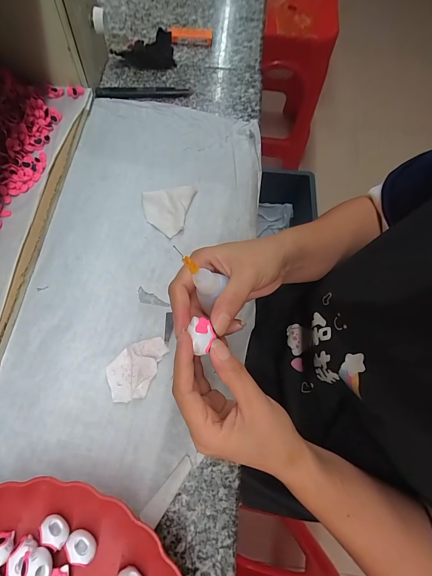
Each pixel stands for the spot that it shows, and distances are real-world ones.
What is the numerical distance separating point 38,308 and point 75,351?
68 mm

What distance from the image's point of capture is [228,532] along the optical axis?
24.1 cm

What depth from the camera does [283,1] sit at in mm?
1191

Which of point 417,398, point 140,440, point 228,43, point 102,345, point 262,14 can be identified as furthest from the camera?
point 262,14

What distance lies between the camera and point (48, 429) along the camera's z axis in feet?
0.813

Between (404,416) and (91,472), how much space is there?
26.6 centimetres

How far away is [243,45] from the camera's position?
21.77 inches

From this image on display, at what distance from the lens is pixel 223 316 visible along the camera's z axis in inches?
7.98

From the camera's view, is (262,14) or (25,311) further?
(262,14)

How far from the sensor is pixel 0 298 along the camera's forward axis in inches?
10.99

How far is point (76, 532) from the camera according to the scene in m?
0.212

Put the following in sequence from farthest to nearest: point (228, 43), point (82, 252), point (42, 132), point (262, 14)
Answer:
1. point (262, 14)
2. point (228, 43)
3. point (42, 132)
4. point (82, 252)

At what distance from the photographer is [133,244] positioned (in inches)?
13.60

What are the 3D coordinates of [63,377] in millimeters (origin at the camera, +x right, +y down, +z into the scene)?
(-161, 94, 270)

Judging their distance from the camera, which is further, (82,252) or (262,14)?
(262,14)

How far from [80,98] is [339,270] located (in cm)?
41.7

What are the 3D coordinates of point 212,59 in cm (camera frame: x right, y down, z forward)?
(-1.5, -37.9, 52.0)

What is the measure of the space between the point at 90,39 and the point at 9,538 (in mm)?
608

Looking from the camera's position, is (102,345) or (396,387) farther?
(102,345)

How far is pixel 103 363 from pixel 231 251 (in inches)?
6.84

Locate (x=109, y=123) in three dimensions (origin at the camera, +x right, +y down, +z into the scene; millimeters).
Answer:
(-159, -234, 417)

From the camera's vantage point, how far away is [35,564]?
18.4cm

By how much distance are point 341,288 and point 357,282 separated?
0.018 meters
